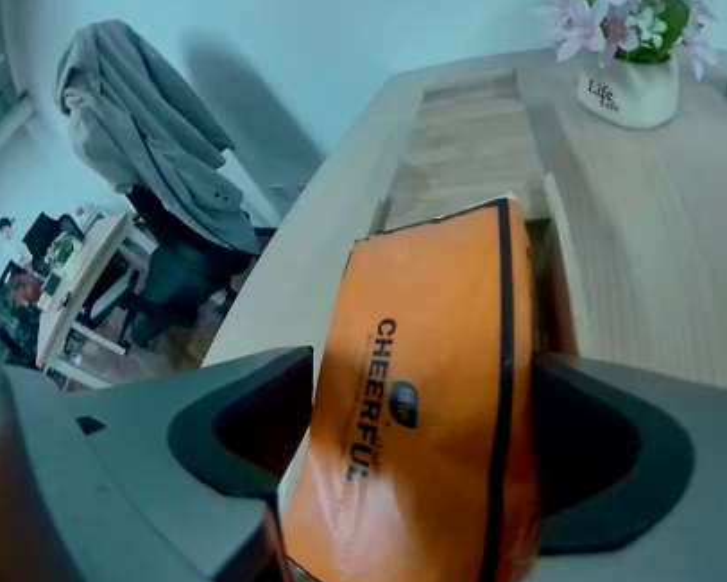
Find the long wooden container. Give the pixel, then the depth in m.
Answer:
[462, 135], 0.180 m

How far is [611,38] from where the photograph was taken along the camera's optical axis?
0.101 m

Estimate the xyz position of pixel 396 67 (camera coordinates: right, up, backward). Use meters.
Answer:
(0.057, 0.523, -0.497)

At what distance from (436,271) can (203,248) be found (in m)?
0.868

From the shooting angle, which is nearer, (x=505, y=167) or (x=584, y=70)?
(x=505, y=167)

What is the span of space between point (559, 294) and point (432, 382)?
7.0cm

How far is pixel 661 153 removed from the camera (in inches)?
5.67

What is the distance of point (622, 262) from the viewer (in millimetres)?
143

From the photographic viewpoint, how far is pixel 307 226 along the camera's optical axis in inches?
12.89

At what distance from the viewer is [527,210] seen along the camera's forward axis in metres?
0.124

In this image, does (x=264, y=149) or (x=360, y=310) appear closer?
(x=360, y=310)

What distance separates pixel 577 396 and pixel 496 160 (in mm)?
151

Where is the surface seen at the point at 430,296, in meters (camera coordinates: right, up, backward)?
(0.025, -0.003, -0.102)

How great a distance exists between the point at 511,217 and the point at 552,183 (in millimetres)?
54

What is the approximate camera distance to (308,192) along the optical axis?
0.368 metres

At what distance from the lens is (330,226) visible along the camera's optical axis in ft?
1.010

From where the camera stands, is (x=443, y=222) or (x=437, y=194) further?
(x=437, y=194)

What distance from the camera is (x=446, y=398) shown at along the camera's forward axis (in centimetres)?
8.6
